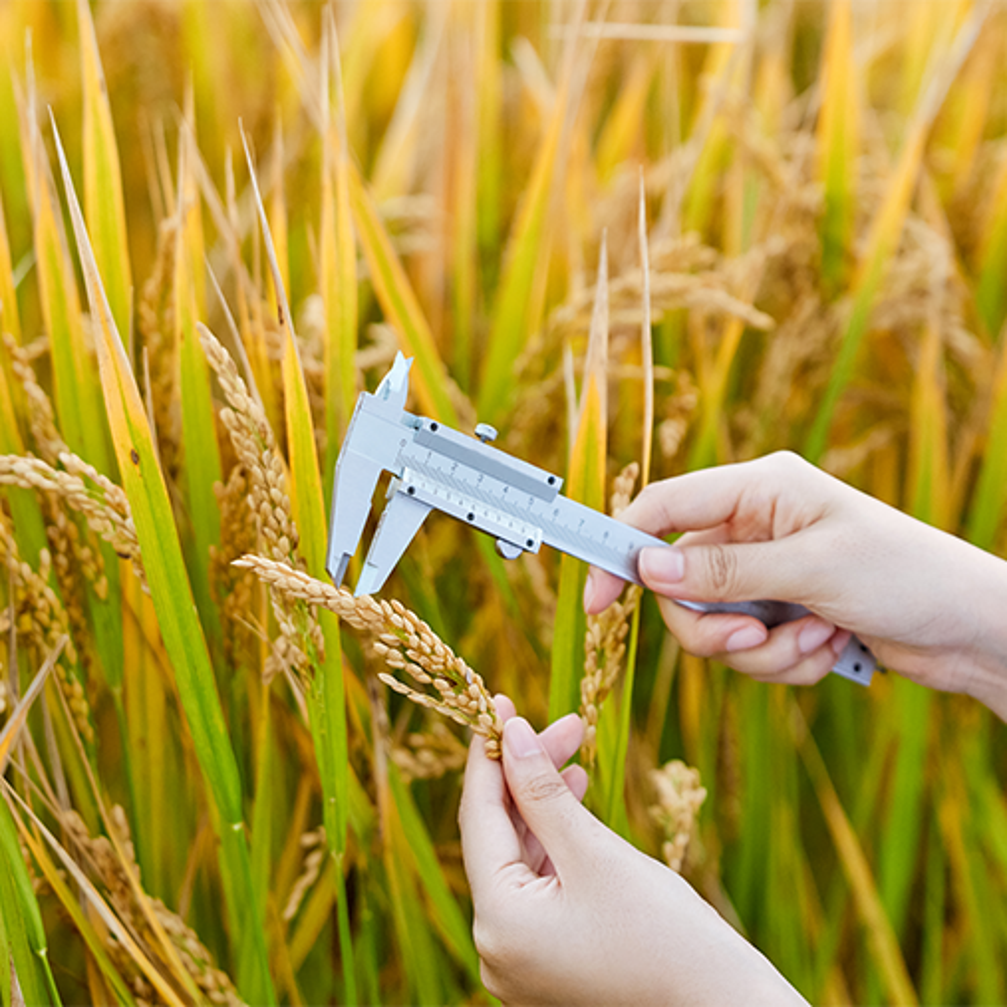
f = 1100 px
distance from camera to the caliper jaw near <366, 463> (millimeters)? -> 395 millimetres
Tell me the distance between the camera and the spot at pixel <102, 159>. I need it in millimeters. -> 421 millimetres
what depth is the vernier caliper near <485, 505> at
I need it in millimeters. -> 418 millimetres
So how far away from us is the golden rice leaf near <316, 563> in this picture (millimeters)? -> 395 millimetres
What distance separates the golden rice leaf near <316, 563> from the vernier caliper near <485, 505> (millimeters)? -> 68 millimetres
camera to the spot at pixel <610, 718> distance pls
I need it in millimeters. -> 428 millimetres
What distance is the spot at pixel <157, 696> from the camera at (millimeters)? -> 429 millimetres
